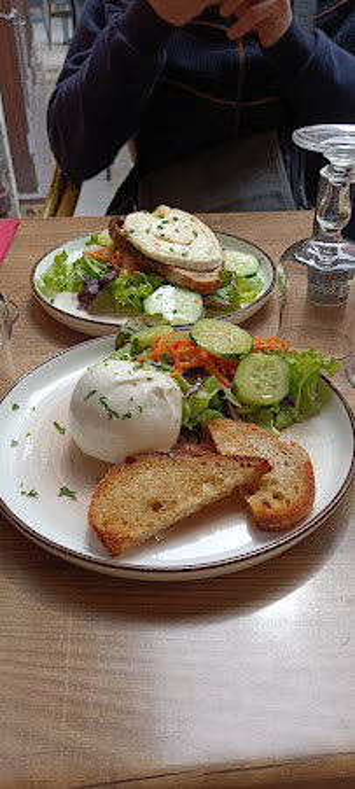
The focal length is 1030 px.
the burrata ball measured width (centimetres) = 8.6
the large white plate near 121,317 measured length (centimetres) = 22.8
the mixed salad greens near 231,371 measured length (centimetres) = 17.9
